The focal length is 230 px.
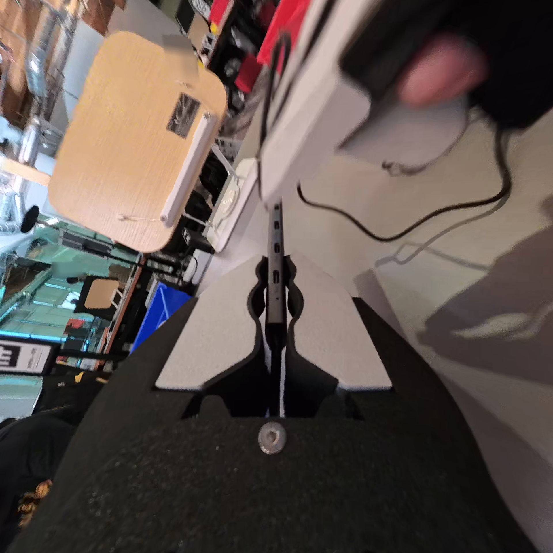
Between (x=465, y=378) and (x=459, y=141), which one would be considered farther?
(x=459, y=141)

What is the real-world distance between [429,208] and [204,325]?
18.5 centimetres

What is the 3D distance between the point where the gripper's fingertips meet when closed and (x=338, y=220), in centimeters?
13.9

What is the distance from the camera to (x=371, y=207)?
22.2 cm

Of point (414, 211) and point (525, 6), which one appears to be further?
point (414, 211)

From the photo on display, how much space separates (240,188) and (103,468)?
553 millimetres

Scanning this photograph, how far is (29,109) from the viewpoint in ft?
13.633

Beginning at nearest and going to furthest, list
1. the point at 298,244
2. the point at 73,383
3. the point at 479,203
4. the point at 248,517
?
the point at 248,517 < the point at 479,203 < the point at 298,244 < the point at 73,383

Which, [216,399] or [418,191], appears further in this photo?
[418,191]

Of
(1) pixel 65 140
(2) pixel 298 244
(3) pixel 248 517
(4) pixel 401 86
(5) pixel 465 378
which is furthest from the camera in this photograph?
(1) pixel 65 140

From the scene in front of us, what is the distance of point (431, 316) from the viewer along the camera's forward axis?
6.07 inches

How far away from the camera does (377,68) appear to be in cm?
5.4

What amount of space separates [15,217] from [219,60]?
456.4cm

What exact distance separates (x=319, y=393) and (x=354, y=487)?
0.026m

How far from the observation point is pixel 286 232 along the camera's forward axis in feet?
1.084

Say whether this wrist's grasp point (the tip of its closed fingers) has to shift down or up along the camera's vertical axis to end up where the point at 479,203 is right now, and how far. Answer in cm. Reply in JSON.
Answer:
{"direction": "up", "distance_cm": 3.8}

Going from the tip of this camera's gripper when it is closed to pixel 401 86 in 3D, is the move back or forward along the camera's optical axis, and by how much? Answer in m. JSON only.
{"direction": "back", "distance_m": 0.079}

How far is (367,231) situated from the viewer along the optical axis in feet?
0.714

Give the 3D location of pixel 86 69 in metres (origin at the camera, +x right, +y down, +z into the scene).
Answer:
(-3.657, -3.985, 4.467)

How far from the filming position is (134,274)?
7.265 ft

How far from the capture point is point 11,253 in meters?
4.378

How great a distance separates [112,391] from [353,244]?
0.695 feet

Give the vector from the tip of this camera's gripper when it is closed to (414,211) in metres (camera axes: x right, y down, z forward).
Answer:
(0.113, -0.042, 0.044)

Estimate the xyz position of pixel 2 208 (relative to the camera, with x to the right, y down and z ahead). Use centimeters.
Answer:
(-468.0, -116.4, 396.6)

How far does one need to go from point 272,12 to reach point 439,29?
5.349 metres

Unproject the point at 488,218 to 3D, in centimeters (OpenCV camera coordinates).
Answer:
(13.3, -3.7, 14.6)

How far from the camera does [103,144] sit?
41.3 centimetres
